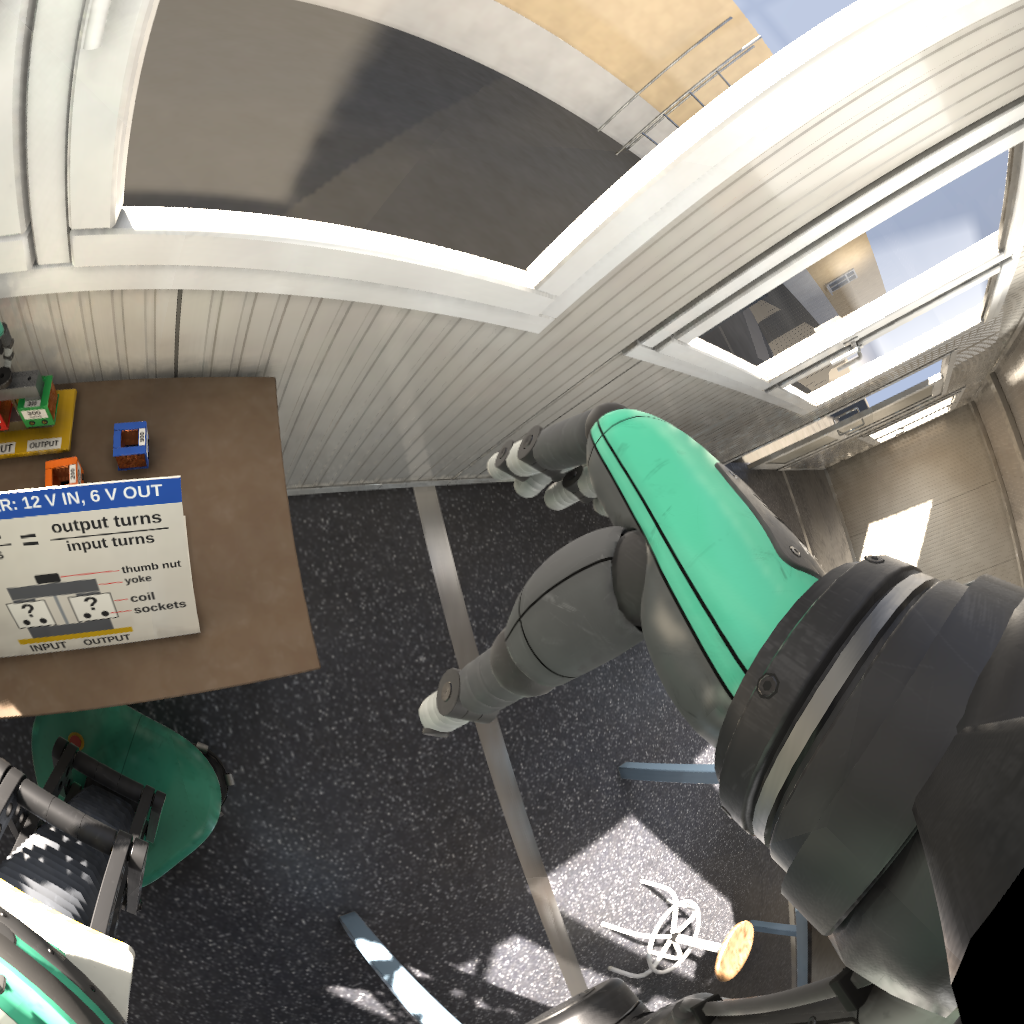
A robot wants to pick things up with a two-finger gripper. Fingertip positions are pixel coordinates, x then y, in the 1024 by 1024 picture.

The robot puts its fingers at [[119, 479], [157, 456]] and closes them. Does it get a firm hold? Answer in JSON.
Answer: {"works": false, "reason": "slips"}

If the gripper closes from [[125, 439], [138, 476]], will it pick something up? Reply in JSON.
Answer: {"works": false, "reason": "finger_hits_object"}

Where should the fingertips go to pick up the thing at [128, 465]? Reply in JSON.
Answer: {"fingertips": [[110, 448], [152, 445]]}

